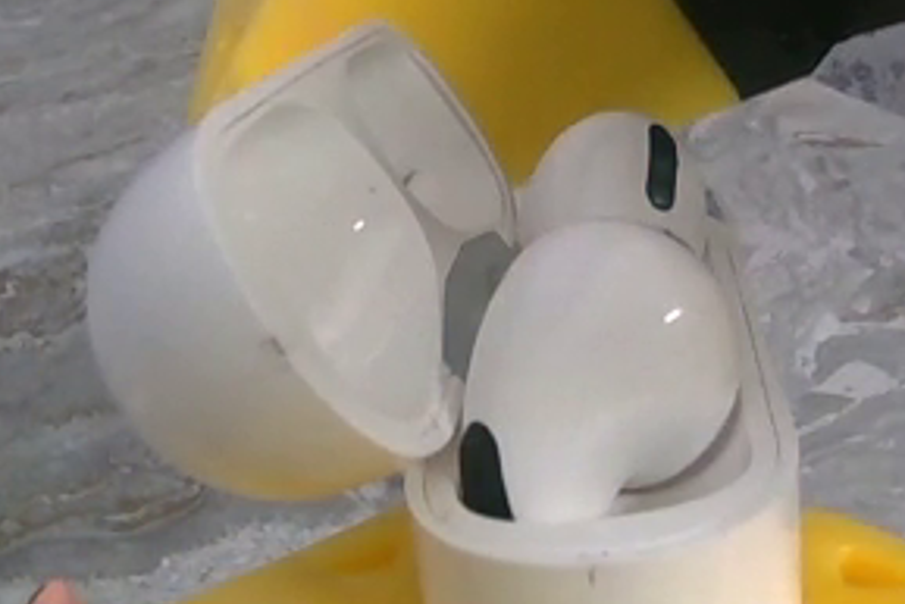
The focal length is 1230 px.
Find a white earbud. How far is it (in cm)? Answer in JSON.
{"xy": [599, 392], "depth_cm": 6.6}
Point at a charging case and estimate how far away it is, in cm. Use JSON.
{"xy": [292, 273], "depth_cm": 6.0}
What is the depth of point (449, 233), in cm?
8.4
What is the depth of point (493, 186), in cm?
9.6
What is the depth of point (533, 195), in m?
0.094
